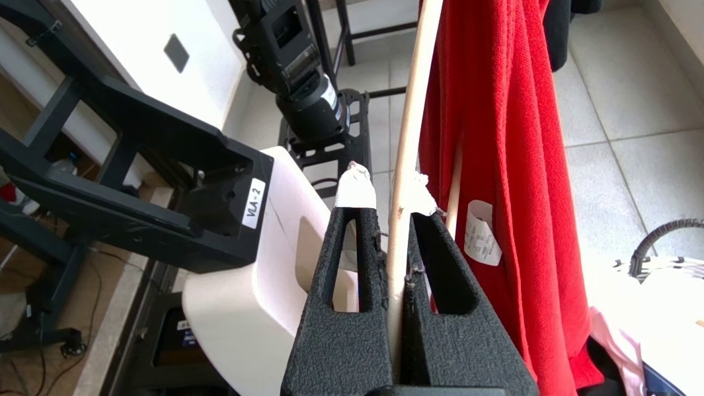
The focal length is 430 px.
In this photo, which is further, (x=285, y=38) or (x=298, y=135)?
(x=298, y=135)

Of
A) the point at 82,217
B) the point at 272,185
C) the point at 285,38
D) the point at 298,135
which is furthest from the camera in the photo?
the point at 298,135

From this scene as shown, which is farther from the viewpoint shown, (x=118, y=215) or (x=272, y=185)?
(x=272, y=185)

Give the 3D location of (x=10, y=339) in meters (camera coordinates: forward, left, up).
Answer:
(1.163, 0.948, -0.393)

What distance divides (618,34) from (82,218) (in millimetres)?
1694

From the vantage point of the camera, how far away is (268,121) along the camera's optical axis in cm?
166.0

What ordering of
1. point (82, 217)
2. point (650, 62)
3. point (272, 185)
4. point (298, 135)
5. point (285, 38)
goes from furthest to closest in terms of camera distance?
1. point (650, 62)
2. point (298, 135)
3. point (285, 38)
4. point (272, 185)
5. point (82, 217)

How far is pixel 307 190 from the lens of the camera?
381 millimetres

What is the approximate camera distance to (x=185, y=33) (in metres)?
1.432

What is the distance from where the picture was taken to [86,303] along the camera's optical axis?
1277 mm

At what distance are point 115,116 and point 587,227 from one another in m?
1.087

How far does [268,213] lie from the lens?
305 millimetres

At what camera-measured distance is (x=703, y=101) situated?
1.182 meters

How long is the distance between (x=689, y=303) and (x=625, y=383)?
14.6 cm

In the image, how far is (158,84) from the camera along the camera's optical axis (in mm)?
1277

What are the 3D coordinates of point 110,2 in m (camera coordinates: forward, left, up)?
(1.119, 0.642, 0.521)

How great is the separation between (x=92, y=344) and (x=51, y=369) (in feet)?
0.400

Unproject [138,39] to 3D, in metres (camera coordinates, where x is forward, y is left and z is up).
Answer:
(1.212, 0.613, 0.456)

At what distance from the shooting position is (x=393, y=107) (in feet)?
5.032

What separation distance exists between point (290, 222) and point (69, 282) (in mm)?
1255

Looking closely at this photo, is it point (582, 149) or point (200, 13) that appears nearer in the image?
point (582, 149)

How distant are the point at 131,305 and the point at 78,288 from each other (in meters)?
0.234

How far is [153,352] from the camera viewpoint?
1.665 feet
